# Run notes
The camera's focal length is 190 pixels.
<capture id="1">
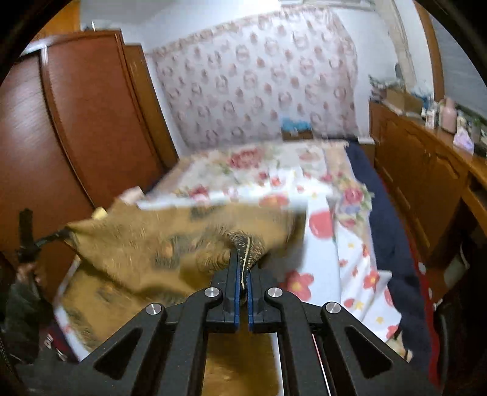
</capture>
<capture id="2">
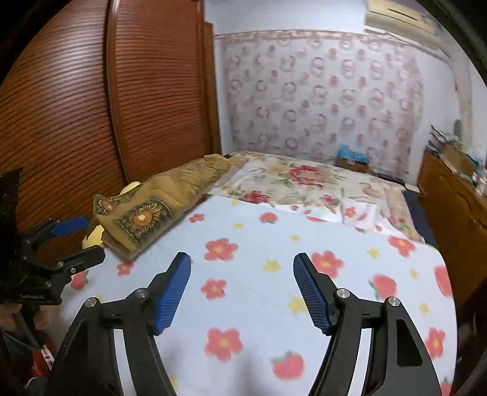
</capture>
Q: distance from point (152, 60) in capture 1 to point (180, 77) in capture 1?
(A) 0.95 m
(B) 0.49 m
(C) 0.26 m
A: B
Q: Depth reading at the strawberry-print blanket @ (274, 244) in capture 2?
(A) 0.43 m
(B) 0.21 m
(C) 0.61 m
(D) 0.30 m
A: D
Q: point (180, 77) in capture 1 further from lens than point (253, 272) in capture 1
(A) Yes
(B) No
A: A
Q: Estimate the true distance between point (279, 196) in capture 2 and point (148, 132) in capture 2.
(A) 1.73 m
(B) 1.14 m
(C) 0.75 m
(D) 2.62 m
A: C
